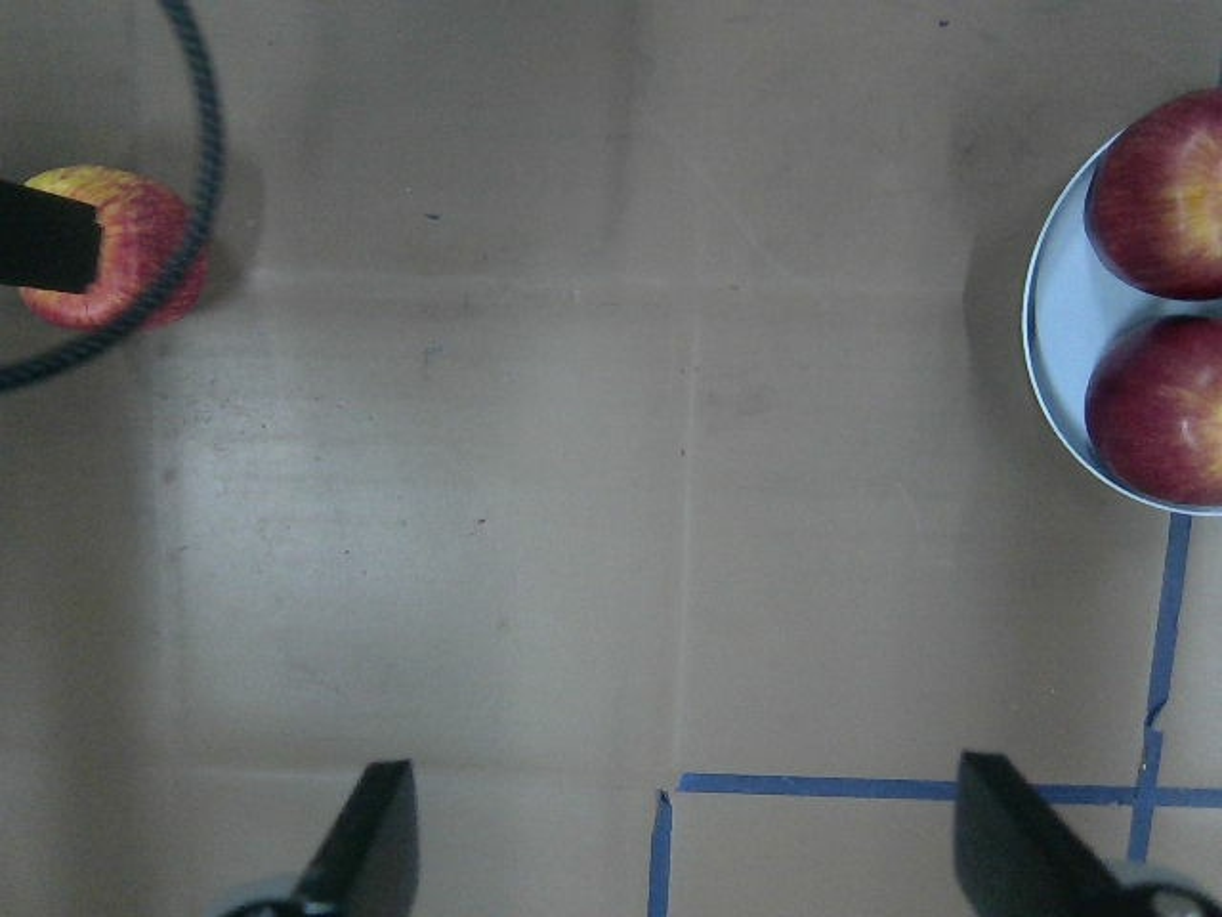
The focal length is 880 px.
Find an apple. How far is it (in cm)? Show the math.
Location: (1156, 186)
Opposite edges: (1153, 111), (1153, 293)
Size in the image = 293 - 111 = 182 px
True size: about 6.9 cm
Depth = focal length * true size / size in the image = 880 * 6.9 / 182 = 33.4 cm
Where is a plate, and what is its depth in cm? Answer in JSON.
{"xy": [1075, 304], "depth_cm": 39.0}
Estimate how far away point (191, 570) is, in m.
0.42
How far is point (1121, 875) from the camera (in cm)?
43.4
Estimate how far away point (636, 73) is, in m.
0.39
